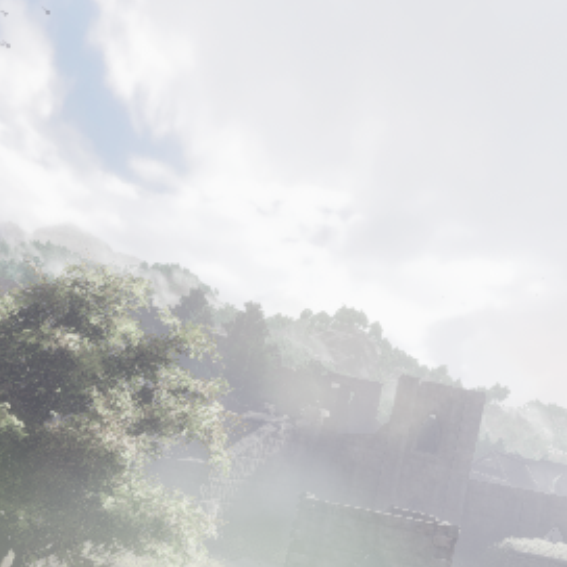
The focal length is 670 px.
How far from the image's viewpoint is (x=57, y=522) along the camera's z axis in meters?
13.5

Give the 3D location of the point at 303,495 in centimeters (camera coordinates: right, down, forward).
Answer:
(78, 832, 2472)

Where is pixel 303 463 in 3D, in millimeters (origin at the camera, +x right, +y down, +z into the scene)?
(1364, 12430, 43556)

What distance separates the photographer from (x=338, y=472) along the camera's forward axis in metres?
44.0

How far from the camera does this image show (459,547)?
42.4 meters

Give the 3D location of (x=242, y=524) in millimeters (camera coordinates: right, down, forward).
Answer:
(-2495, 14901, 38725)

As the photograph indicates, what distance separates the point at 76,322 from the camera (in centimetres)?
1517

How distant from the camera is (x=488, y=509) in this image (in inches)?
1696

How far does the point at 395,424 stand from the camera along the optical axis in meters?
44.4

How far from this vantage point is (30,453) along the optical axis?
42.3ft

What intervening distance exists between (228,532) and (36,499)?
1026 inches

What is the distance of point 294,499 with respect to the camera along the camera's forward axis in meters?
42.9

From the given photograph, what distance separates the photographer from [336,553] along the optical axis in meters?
23.3
